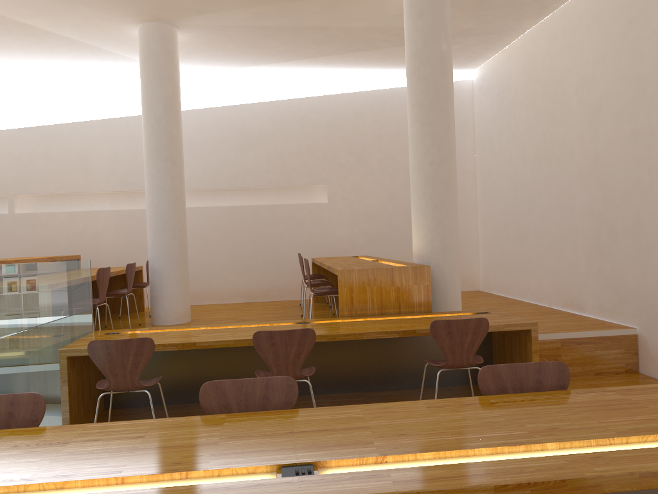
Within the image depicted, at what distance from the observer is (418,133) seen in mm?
5142

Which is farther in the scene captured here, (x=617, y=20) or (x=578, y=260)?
(x=578, y=260)

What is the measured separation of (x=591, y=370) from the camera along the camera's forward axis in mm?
4784

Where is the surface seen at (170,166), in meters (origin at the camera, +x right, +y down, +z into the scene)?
(-1.72, -0.87, 6.18)

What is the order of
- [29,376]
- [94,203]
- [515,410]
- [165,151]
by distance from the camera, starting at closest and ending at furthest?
[515,410]
[29,376]
[165,151]
[94,203]

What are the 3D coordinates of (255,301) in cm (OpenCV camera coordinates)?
(-105, 79, 814)

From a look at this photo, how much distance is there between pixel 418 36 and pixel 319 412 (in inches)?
157

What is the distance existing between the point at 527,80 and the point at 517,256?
2.13 meters

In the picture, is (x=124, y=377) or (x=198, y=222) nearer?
(x=124, y=377)

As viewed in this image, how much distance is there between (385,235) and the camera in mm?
8324

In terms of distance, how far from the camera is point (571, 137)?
5.76m

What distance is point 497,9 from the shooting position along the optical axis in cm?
590

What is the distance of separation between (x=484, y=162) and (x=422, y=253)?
350cm

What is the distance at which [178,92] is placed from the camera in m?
6.30

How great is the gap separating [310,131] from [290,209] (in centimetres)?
115

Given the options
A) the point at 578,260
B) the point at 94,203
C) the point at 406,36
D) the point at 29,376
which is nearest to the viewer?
the point at 29,376

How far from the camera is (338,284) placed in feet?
15.1

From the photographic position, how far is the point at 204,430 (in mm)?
1942

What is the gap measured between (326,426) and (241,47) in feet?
19.5

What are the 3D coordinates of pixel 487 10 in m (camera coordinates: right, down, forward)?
(1.65, -2.46, 5.93)

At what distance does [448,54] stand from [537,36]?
1.88 metres

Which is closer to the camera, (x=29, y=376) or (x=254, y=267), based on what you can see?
(x=29, y=376)

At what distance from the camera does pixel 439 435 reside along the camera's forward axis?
1801mm
